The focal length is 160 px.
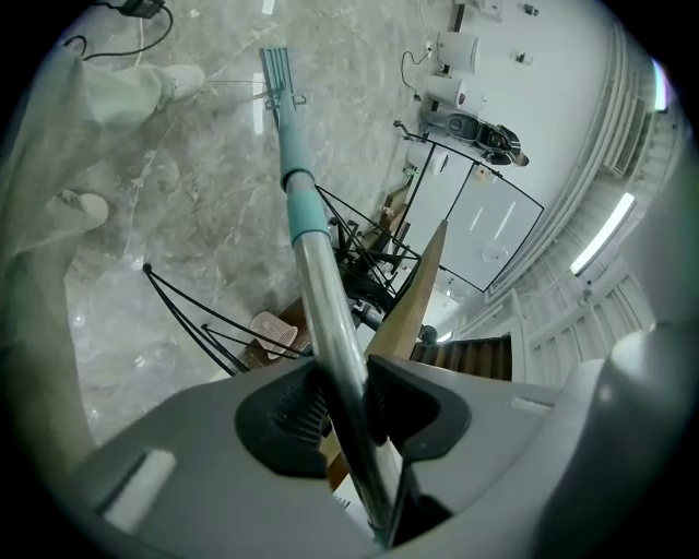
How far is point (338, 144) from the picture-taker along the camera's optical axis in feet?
2.762

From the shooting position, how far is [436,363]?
2.783 meters

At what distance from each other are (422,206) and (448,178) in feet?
2.392

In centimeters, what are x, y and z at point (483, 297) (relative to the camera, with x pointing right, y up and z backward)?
(299.1, -42.8, -310.0)

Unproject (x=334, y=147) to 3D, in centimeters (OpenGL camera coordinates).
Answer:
(-9.2, 79.1, -84.1)

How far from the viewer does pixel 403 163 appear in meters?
2.067

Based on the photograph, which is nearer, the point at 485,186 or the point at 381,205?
the point at 485,186

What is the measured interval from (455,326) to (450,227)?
319.4cm

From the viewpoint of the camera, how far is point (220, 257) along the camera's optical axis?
2.014 feet

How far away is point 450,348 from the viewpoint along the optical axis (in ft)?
9.066

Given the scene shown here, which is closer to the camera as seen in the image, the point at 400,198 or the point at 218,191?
the point at 218,191

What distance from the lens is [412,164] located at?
213.3 centimetres

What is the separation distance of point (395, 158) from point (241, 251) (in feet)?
6.594

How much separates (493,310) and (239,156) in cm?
397.3

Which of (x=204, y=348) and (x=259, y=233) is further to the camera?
(x=259, y=233)

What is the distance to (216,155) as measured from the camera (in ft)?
1.260

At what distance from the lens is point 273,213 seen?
0.760 meters
